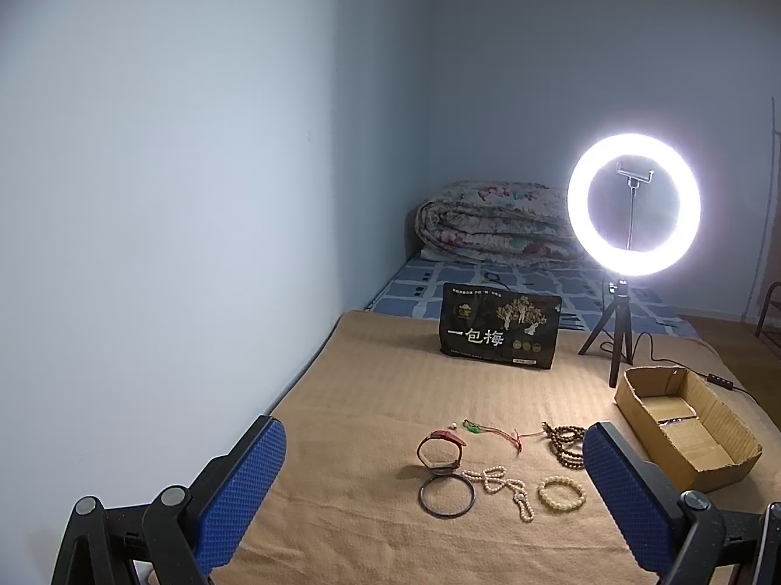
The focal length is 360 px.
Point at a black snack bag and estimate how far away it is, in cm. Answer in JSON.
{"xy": [492, 323], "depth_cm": 70.1}
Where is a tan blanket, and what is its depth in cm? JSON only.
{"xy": [340, 571], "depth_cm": 30.5}
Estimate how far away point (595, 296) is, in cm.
113.9
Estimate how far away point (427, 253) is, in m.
1.43
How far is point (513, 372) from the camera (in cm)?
68.0
